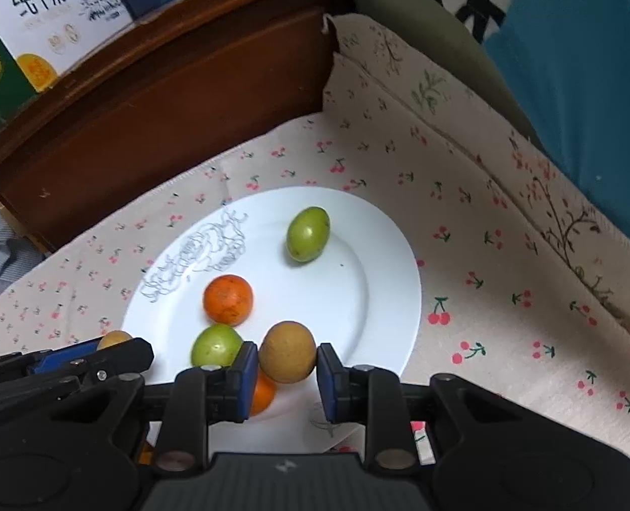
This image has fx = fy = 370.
**Question:** Pixel <600, 186> closer than pixel <334, 249>?
a: Yes b: No
**Answer:** a

**Question:** Are the camera and pixel <571, 185> separated by more than 80 mm?
a: No b: Yes
**Answer:** b

**Question:** What's the 3D distance pixel <571, 185> to pixel <600, 186> in mm?
**Answer:** 15 mm.

**Question:** Report the depth value at pixel <455, 439>.
a: 97 mm b: 65 mm
**Answer:** b

**Question:** Does the gap between the lens and pixel <29, 317> exceed 200 mm?
a: Yes b: No
**Answer:** a

**Question:** In this picture, how far from the camera is pixel <248, 258>?
a: 77 mm b: 116 mm c: 265 mm d: 175 mm
**Answer:** c

